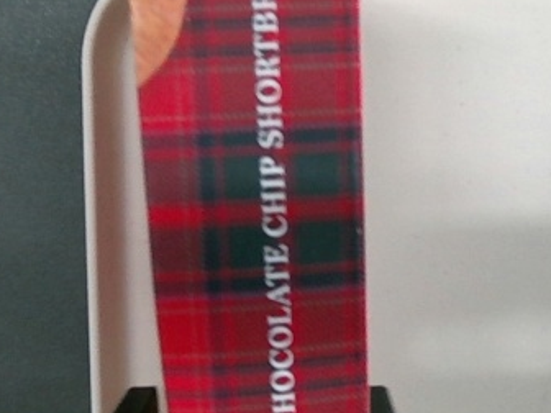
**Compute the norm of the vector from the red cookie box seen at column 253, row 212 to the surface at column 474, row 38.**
11.9 centimeters

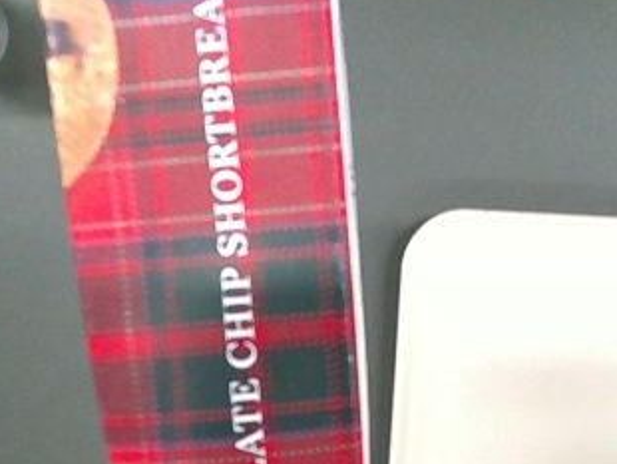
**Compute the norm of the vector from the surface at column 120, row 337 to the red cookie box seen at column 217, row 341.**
1.3 centimeters

